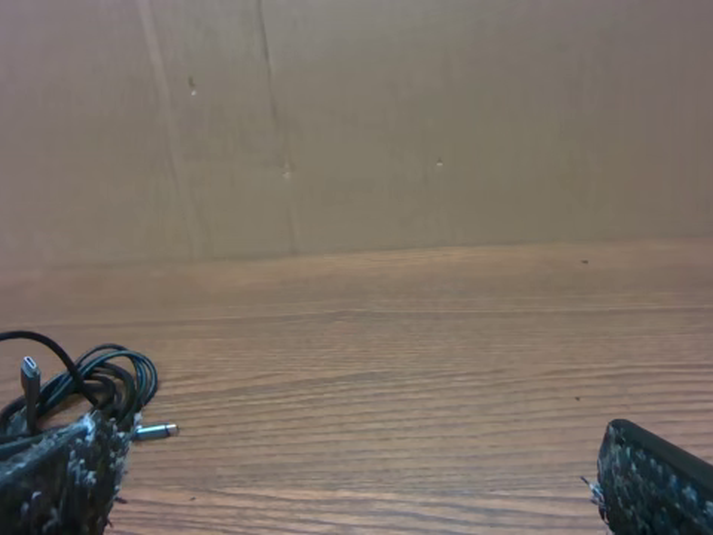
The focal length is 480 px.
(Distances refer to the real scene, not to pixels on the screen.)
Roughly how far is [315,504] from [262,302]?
0.929 ft

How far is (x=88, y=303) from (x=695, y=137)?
74.4cm

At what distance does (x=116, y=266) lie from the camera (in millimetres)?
694

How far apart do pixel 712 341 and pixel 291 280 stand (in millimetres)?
429

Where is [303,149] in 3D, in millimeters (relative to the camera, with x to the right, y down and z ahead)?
(-65, -146, 595)

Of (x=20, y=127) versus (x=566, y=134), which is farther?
(x=20, y=127)

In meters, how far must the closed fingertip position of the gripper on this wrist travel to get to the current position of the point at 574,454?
0.271

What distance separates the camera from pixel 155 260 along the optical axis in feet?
2.242

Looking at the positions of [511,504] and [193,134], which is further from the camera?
[193,134]

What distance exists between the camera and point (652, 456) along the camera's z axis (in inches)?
3.08

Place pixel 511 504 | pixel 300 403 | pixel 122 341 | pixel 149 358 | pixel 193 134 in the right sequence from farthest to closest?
pixel 193 134, pixel 122 341, pixel 149 358, pixel 300 403, pixel 511 504

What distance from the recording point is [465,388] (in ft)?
1.244

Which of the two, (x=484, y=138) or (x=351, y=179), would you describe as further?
(x=351, y=179)

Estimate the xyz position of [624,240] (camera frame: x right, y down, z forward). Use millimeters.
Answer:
(336, -35, 593)

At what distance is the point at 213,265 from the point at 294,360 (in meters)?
0.277

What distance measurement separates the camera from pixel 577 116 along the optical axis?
0.544 metres

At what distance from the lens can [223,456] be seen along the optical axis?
1.125 ft

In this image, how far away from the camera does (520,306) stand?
18.83 inches

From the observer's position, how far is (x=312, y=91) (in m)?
0.566

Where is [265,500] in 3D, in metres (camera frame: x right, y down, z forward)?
(-0.058, 0.147, 0.306)

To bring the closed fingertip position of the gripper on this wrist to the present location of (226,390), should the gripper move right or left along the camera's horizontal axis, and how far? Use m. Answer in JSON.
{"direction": "left", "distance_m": 0.112}

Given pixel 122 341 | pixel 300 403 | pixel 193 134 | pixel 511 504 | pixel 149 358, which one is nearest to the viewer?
pixel 511 504

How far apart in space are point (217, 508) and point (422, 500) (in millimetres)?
128

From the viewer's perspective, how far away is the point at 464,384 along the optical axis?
38.5 cm

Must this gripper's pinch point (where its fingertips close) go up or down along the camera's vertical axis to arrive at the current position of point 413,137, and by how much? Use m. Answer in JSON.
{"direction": "up", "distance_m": 0.190}

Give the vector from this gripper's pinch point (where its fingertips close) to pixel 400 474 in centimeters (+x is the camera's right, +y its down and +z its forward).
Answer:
(2.7, 10.0, 21.7)

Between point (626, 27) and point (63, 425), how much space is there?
2.164 feet
